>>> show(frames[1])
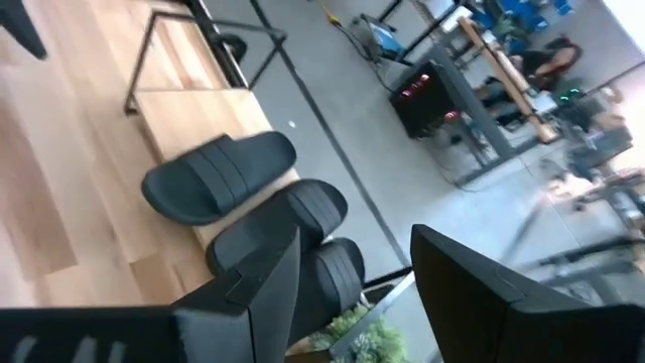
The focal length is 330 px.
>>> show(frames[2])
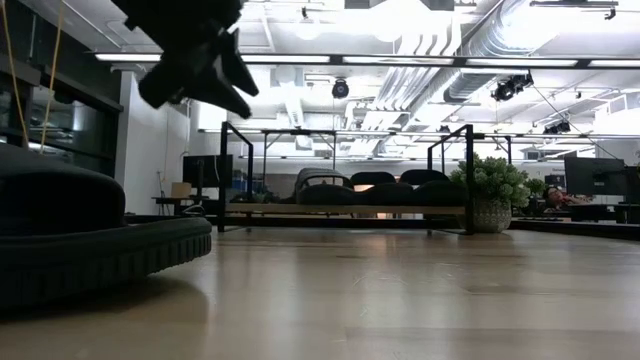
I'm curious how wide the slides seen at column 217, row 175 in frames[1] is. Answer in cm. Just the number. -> 9.1
